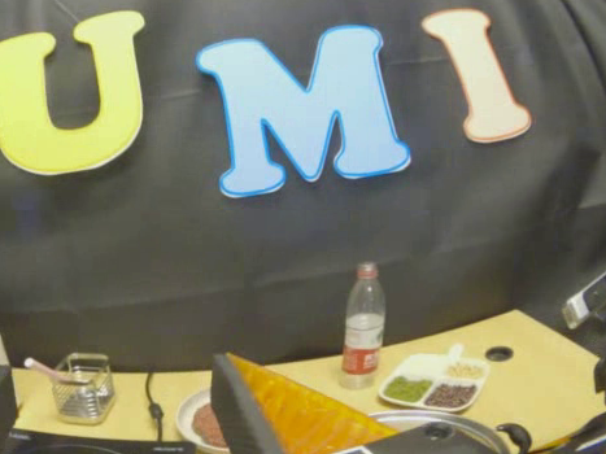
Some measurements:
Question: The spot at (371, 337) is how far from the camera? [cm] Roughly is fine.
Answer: 65 centimeters.

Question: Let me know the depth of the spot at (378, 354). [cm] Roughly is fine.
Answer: The camera is 67 centimeters from the spot at (378, 354).

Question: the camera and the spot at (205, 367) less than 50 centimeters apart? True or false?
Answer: false

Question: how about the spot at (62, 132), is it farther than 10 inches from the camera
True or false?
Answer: true

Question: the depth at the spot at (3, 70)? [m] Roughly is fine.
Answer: It's roughly 0.62 meters from the lens.

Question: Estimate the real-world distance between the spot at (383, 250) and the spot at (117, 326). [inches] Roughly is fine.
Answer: About 21 inches.

